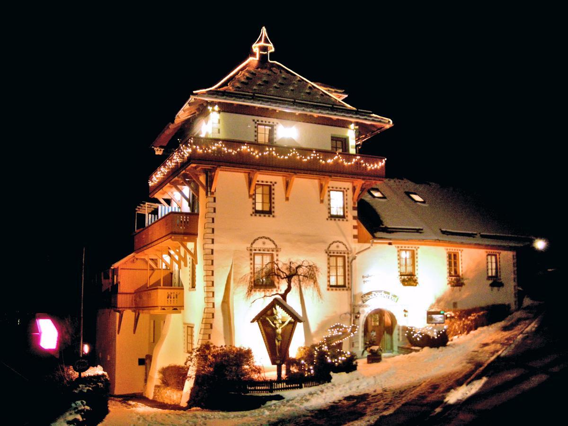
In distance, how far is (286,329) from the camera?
81.1 ft

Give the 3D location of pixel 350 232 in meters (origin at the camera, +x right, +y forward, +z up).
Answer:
(3.24, 29.17, -0.93)

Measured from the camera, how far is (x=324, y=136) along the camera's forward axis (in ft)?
96.0

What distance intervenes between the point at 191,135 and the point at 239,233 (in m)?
6.66

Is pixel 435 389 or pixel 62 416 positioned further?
pixel 435 389

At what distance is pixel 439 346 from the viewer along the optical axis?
1086 inches

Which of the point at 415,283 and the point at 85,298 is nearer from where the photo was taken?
the point at 415,283

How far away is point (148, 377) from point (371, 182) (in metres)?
16.0

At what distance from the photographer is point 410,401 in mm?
19031

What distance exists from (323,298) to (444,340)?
19.4 ft

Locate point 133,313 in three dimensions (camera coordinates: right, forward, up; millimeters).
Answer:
(-8890, 35438, -5922)

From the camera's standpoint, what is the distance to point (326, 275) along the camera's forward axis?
28172mm

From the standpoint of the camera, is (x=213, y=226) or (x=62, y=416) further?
(x=213, y=226)

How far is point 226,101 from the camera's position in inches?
1041

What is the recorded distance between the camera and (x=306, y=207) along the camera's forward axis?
1111 inches

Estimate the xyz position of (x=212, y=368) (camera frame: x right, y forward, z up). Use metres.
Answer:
(-2.78, 23.22, -6.01)

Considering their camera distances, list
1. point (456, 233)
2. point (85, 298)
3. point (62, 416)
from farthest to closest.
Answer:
point (85, 298), point (456, 233), point (62, 416)

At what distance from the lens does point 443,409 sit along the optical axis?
57.7 ft

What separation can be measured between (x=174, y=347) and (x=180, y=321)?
1328 mm

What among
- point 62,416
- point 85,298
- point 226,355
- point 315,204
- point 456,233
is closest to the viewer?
point 62,416

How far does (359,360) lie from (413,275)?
5706mm

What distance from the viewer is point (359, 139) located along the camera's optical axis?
105 feet

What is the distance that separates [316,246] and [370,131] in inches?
283
